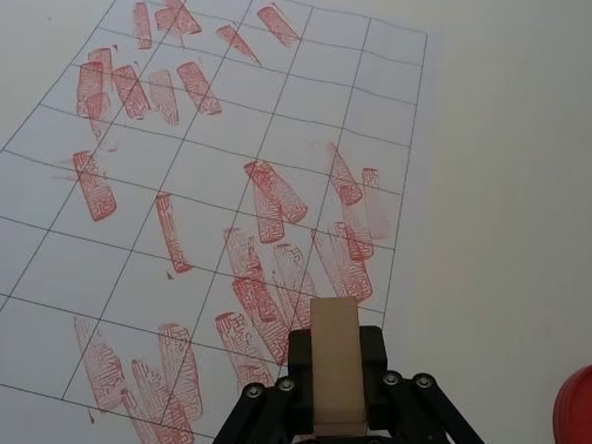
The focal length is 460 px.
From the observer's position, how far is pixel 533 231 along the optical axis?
0.801 ft

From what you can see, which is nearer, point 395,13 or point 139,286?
point 139,286

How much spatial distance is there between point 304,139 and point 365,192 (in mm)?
46

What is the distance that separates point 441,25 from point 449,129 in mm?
89

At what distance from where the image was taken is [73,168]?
0.790 ft

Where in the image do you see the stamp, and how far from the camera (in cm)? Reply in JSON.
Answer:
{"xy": [337, 381], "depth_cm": 15.4}

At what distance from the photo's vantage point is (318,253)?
0.23 m

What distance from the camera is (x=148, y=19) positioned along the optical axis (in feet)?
0.95

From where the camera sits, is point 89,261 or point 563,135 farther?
point 563,135

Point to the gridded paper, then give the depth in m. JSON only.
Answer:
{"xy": [54, 247], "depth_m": 0.222}

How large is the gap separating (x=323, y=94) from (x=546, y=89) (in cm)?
14.7

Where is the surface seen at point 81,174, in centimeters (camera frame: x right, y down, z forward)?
(-10.8, -2.4, 24.0)

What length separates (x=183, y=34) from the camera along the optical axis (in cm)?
28.7

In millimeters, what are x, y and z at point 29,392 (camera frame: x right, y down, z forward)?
(-108, 69, 193)

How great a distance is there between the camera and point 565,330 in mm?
223

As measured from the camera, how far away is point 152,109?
0.26 metres

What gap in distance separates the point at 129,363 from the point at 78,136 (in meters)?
0.12

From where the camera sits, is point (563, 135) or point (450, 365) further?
point (563, 135)

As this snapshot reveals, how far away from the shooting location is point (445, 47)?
29.8cm
